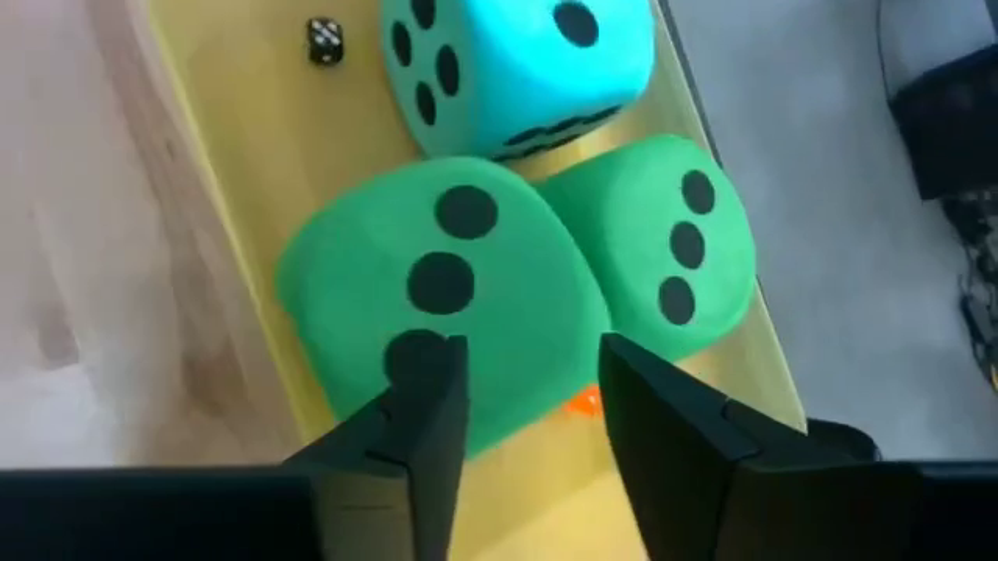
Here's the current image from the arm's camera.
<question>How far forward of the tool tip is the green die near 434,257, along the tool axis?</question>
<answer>0.031 meters in the pointing direction.</answer>
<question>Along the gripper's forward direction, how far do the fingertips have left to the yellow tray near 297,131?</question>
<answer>About 0.120 meters along the axis.</answer>
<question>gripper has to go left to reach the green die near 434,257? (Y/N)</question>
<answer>Y</answer>
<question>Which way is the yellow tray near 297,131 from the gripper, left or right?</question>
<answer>Should be left.</answer>
